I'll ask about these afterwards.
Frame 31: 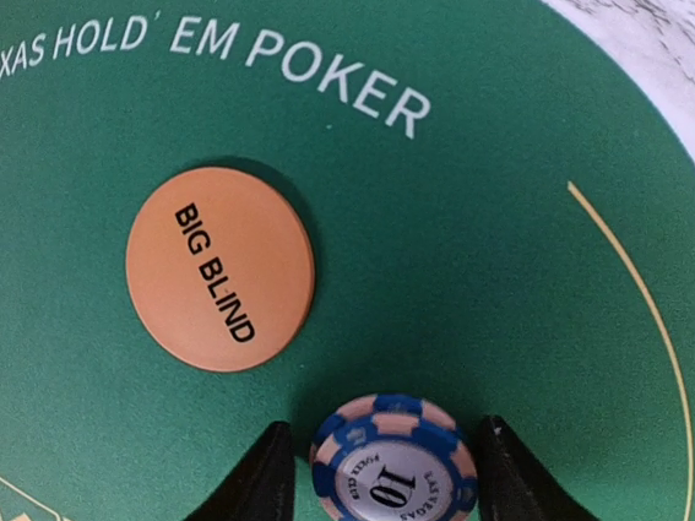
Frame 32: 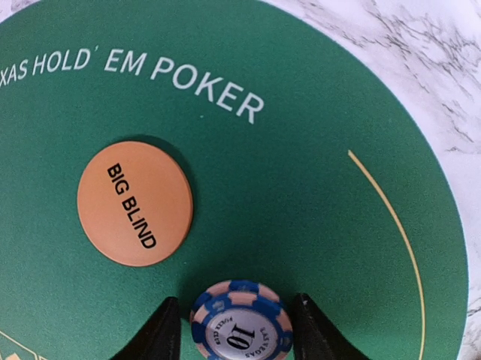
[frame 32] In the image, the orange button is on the left.
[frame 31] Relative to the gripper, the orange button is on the left.
